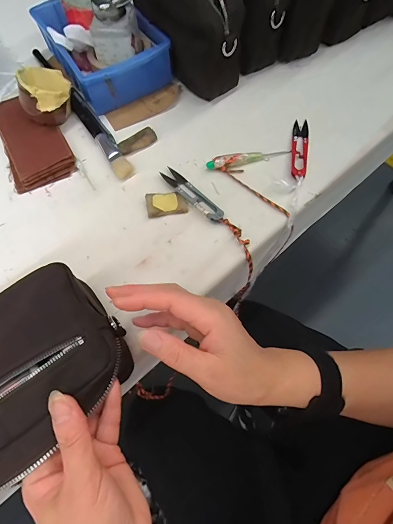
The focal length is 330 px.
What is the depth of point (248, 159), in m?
0.41
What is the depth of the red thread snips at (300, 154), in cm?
41.6
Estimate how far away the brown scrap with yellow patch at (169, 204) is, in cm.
39.0
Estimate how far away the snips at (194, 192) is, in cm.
39.4
